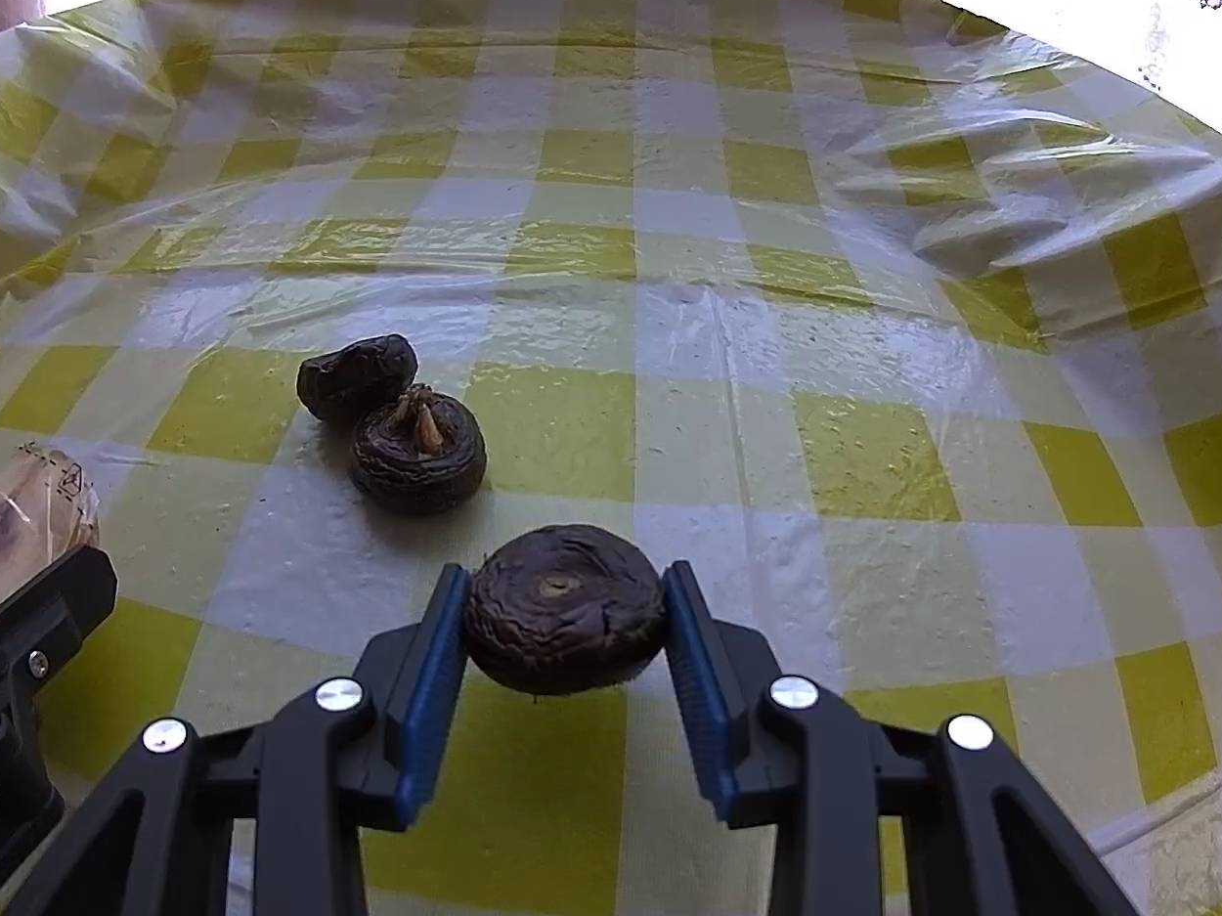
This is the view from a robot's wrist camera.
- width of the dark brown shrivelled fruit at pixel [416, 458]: 3.7 centimeters.
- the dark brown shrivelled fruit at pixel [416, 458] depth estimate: 15.4 centimeters.
